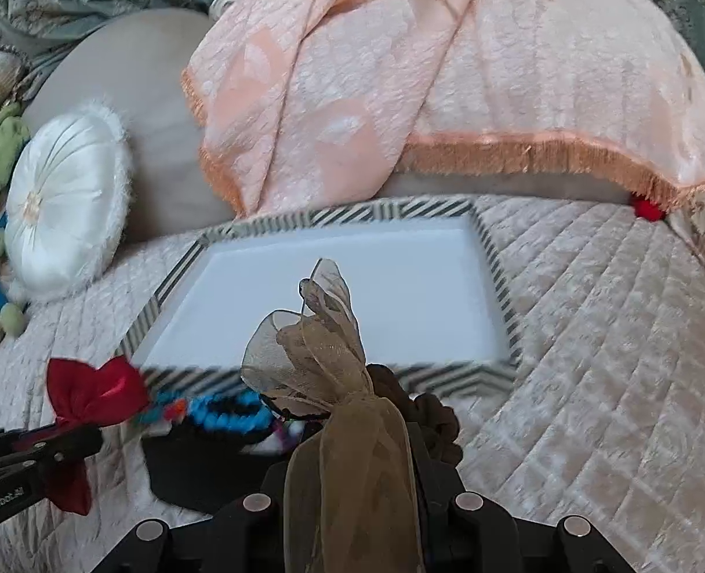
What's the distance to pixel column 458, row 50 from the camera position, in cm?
around 36.8 centimeters
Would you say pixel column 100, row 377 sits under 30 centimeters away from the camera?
yes
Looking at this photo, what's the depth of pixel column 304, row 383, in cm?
around 10.6 centimeters
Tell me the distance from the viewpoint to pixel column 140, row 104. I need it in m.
around 0.503 meters
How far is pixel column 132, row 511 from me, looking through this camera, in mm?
around 175 millimeters
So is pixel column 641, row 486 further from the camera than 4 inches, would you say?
yes
